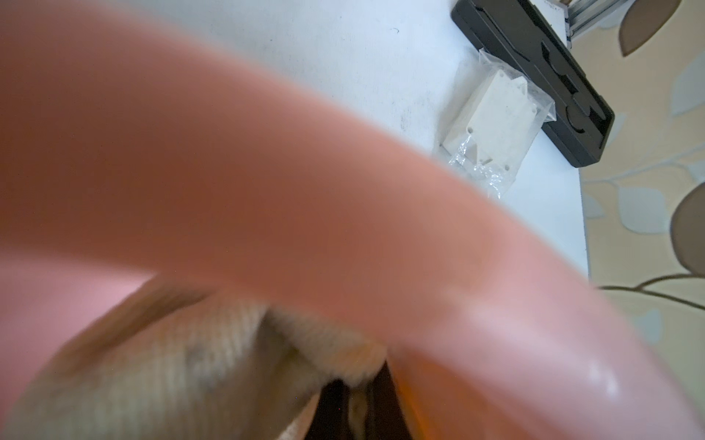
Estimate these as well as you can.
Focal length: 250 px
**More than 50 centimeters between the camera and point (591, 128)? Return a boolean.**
False

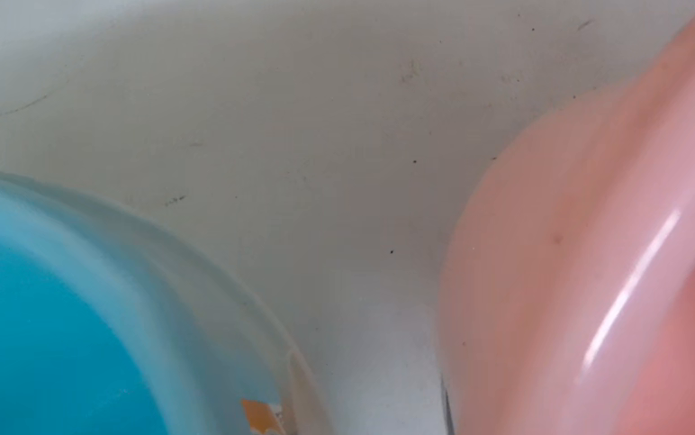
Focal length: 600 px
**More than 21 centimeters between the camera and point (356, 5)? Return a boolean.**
True

